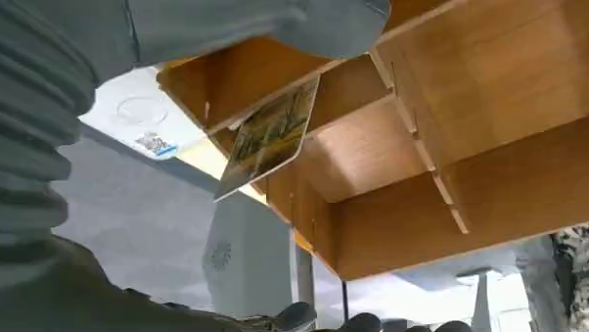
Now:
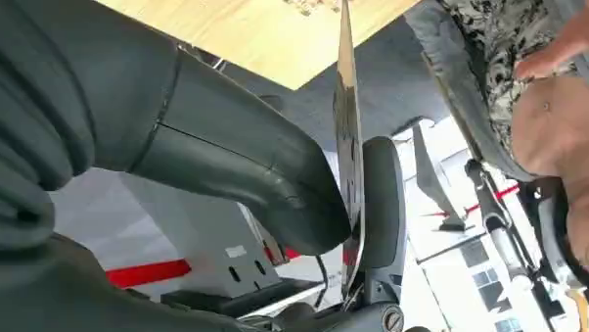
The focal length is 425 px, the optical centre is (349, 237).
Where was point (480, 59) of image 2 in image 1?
[567, 269]
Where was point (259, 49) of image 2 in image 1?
hidden
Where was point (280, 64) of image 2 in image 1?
hidden
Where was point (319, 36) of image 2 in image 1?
hidden
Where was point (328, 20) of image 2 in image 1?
hidden
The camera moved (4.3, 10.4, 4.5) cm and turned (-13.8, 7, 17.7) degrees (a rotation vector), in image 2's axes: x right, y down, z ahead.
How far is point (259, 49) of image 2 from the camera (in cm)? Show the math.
Match in image 1: hidden, so can't triangulate
Estimated depth ≈ 53.5 cm
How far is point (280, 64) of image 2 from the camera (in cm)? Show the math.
Match in image 1: hidden, so can't triangulate
Estimated depth ≈ 58.6 cm
